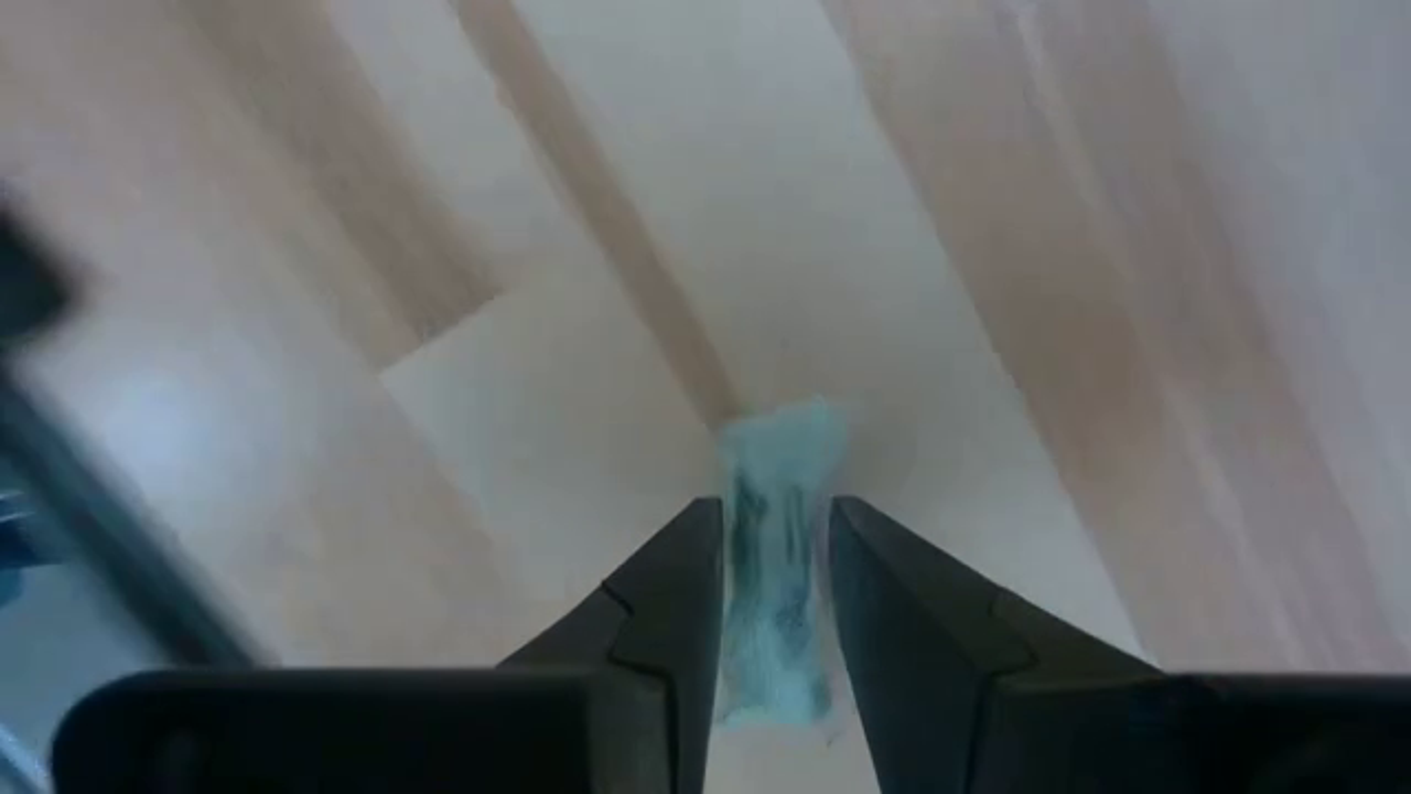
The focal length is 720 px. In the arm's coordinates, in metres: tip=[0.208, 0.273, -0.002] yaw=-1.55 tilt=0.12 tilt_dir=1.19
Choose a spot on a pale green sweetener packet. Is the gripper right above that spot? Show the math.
Pale green sweetener packet: at (774, 578)
Going straight down, the gripper lands at: (778, 500)
Error right in the image ≈ 0.000 m
Error up in the image ≈ -0.014 m
Image right, in the arm's axes = (cos(yaw), sin(yaw)) = (cos(-1.55), sin(-1.55)) = (0.021, -1.000)
Image up, in the arm's axes = (-sin(yaw), cos(yaw)) = (1.000, 0.021)
Move = error right * image right + error up * image up = 0.000 * (0.021, -1.000) + (-0.014) * (1.000, 0.021) = (-0.014, 0.000) m
Target = tip + move = (0.208, 0.273) + (-0.014, 0.000) = (0.194, 0.273) m
Length of the move = sqrt((-0.014)^2 + 0.000^2) = 0.014 m
Lined up (within 0.02 m)? 0.014 < 0.02, so yes
